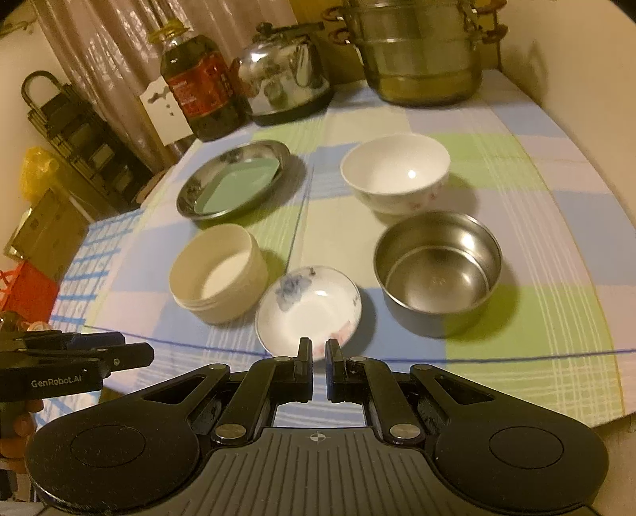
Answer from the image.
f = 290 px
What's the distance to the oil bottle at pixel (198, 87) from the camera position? Roughly 56.7 centimetres.
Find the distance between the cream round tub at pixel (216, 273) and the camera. Roughly 38.0 centimetres.
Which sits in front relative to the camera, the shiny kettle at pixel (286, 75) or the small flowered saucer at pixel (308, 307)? The small flowered saucer, by the look of it.
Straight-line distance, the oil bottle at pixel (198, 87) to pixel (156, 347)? Just about 58.7 centimetres.
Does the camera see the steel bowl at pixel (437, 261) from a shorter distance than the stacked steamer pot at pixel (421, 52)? yes
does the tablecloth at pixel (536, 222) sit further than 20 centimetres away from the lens yes
